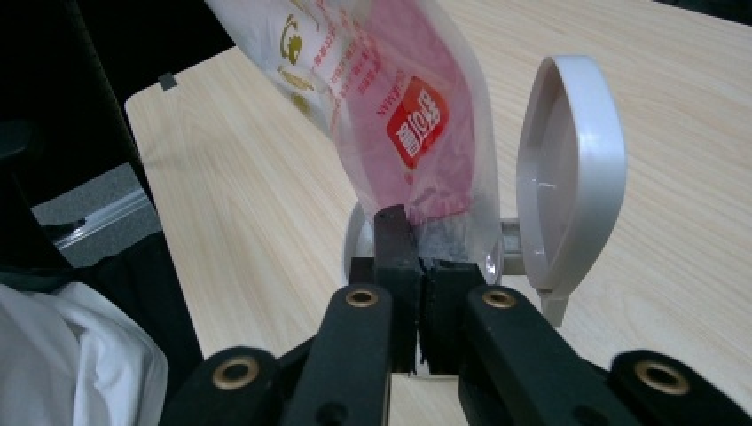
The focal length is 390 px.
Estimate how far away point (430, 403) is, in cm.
23.2
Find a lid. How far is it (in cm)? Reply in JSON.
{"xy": [554, 217], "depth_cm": 15.7}
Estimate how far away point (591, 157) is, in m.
0.102
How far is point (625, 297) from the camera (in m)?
0.250
